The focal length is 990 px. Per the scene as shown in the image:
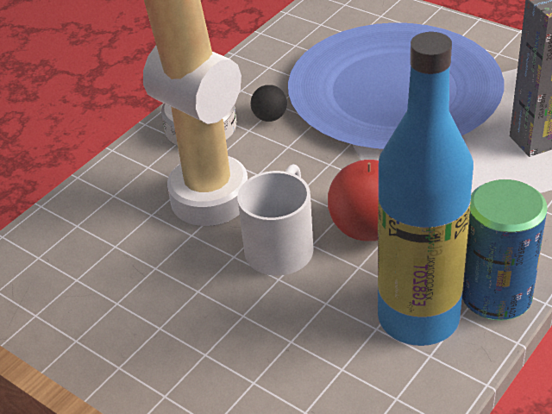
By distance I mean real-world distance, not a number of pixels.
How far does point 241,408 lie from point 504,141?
0.446 meters

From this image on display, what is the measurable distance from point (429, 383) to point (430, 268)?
11.0 cm

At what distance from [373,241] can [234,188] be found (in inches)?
6.13

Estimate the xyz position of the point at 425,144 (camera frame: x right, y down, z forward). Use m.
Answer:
(0.115, -0.048, 0.765)

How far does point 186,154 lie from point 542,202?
0.351m

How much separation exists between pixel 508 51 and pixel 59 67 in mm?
1433

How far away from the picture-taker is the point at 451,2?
2.493 meters

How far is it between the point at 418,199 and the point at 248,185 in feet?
0.771

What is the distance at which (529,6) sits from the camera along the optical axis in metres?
0.990

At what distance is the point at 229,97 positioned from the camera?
0.958m

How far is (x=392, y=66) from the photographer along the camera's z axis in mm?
1218

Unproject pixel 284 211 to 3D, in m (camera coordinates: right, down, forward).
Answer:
(0.008, 0.005, 1.012)

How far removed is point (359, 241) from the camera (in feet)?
3.303

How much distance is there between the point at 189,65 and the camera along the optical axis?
914 millimetres

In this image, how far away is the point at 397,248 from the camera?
2.728 ft

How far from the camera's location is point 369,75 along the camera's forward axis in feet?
3.963

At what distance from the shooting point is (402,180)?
78.2 cm

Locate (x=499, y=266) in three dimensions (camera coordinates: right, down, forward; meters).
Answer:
(0.195, 0.052, 0.868)
